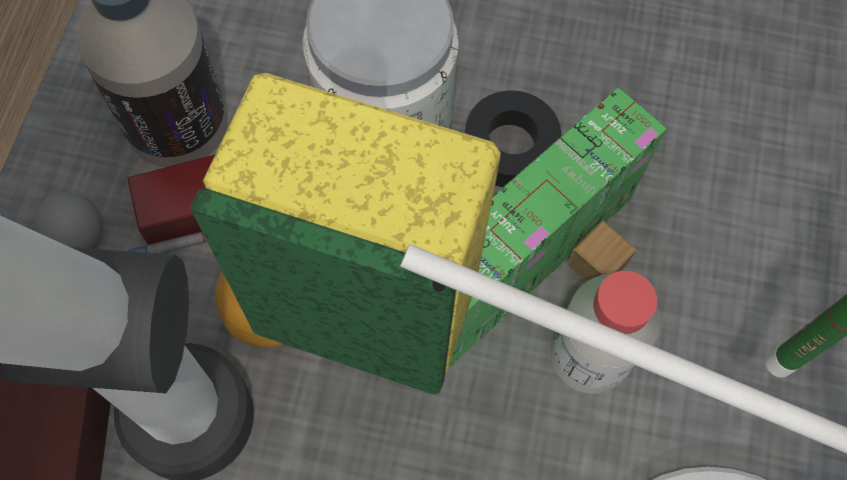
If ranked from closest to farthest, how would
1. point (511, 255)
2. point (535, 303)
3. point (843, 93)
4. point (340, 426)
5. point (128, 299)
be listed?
point (535, 303), point (128, 299), point (511, 255), point (340, 426), point (843, 93)

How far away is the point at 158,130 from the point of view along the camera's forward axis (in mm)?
575

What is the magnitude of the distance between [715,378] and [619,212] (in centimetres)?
42.2

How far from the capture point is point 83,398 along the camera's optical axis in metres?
0.518

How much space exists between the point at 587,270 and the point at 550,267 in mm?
23

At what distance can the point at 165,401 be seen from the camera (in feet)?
1.459

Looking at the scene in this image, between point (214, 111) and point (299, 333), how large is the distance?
348 mm

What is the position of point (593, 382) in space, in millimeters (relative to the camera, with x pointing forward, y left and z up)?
(545, -97, -81)

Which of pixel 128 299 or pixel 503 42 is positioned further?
pixel 503 42

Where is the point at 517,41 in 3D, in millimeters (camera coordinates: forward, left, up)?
(664, -66, 138)

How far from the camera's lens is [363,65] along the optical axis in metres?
0.504

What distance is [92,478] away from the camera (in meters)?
0.530

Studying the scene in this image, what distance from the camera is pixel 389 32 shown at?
1.680 feet

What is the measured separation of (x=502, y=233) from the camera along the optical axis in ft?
1.653

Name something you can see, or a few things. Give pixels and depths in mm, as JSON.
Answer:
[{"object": "sponge", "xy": [346, 226], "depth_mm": 213}, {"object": "box", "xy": [561, 202], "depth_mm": 511}]

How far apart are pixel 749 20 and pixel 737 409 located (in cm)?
28.1

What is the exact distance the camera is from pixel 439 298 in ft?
0.698

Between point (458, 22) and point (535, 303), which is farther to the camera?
point (458, 22)
